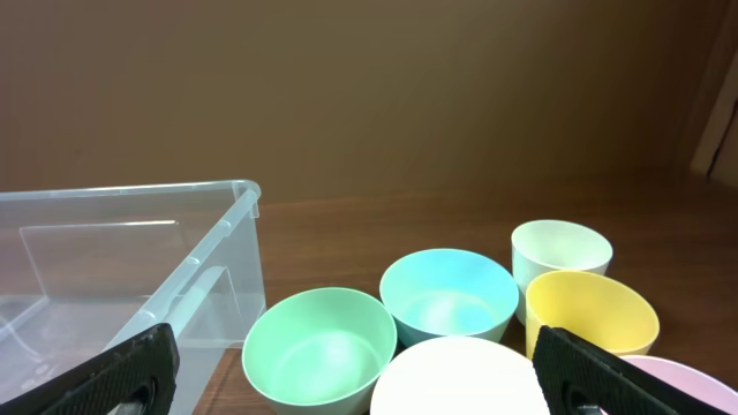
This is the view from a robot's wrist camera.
If the pink cup located at (687, 379) were slid right in the camera's view with the gripper held still, would the two get closer?
1. yes 2. no
Answer: 2.
After flipping this image so left swaps with right, is the pink cup located at (687, 379) on the left or right?
1. right 2. left
Answer: 2.
If the image is covered over from the top downward, is the pink cup located at (687, 379) hidden before the yellow cup located at (580, 301)?
1. yes 2. no
Answer: 2.
Rotate the picture 90 degrees clockwise: which edge, top or bottom, is the container located at (127, 258) now closer to?
1. top 2. bottom
Answer: 1.
Sorting the image centre and the container located at (127, 258) by x ascending, which comes first, the centre or the object?
1. the centre 2. the object
Answer: 2.
